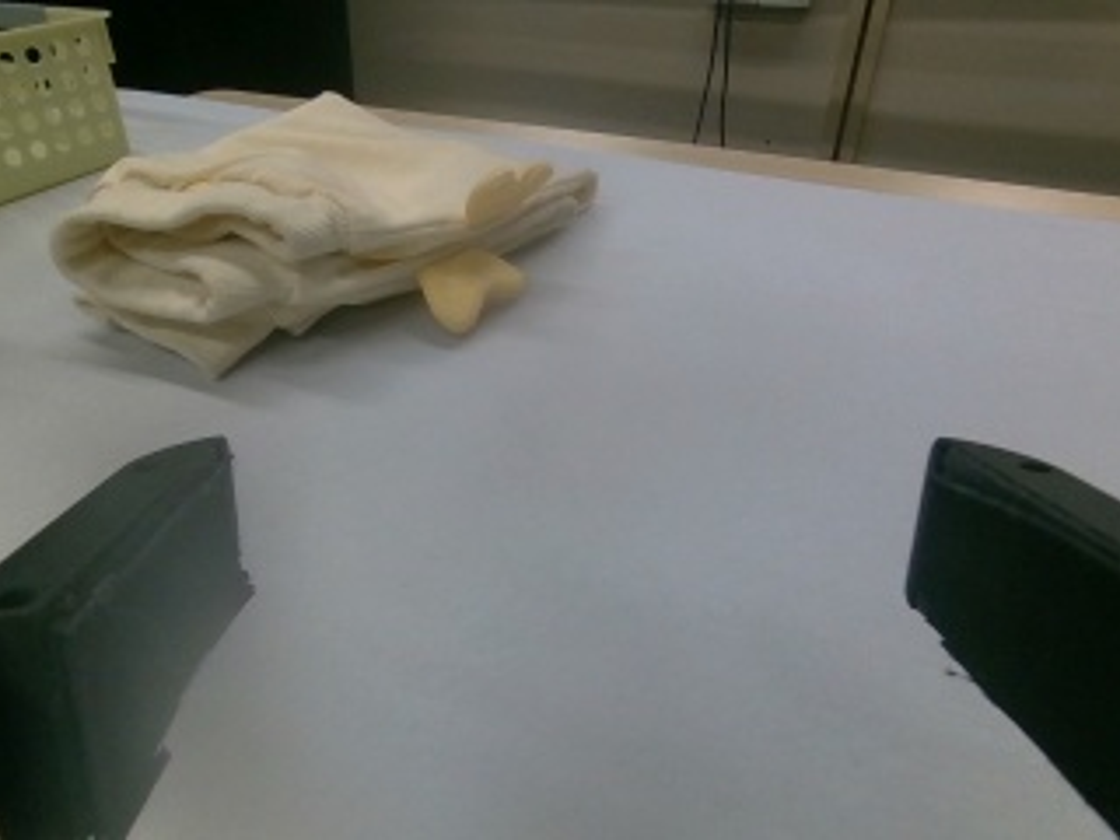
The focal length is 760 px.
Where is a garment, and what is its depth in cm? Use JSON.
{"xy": [302, 211], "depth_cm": 25.1}
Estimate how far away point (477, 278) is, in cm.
29.4
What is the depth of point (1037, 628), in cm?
7.3
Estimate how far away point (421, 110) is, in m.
1.679
